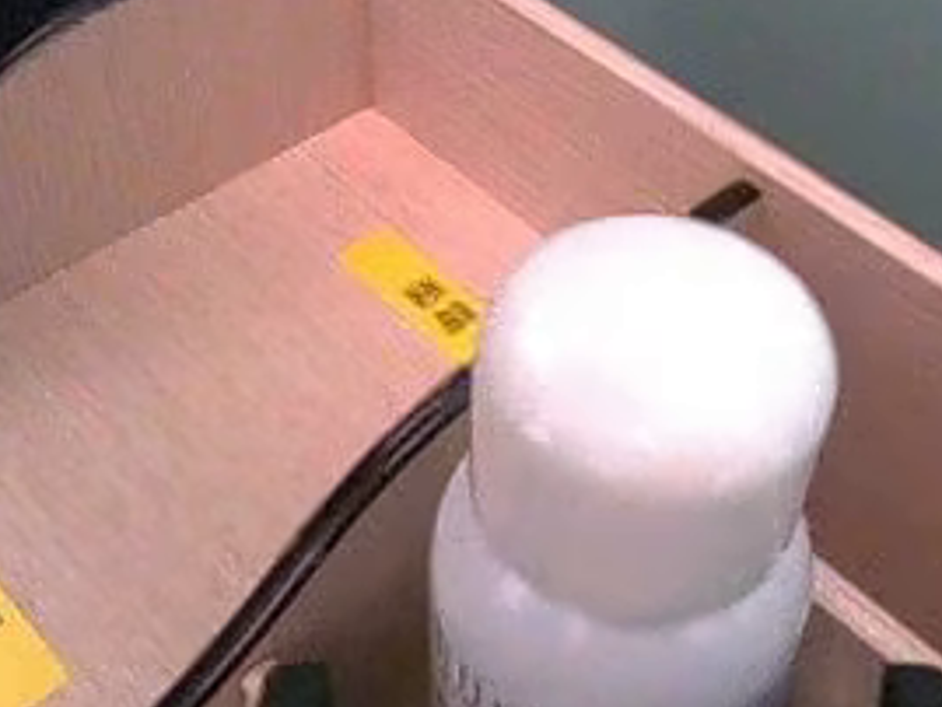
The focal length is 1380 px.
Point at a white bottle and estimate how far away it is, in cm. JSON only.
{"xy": [625, 568], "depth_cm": 13.1}
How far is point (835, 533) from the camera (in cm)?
27.1
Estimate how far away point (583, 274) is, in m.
0.134
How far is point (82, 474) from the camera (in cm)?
24.6
